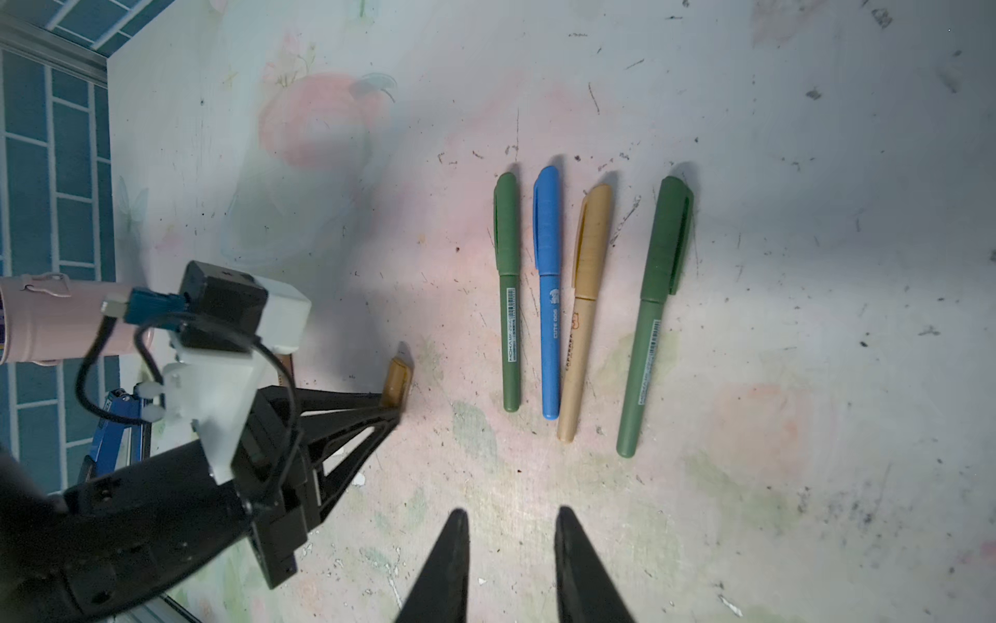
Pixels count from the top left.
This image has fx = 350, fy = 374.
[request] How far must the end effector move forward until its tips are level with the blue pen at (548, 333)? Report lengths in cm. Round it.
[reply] The blue pen at (548, 333) is 12cm ahead.
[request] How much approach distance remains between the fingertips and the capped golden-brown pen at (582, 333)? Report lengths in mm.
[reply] Roughly 113mm ahead of the tips.
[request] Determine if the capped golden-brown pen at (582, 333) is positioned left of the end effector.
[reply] nope
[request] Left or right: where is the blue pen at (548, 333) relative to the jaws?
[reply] Right!
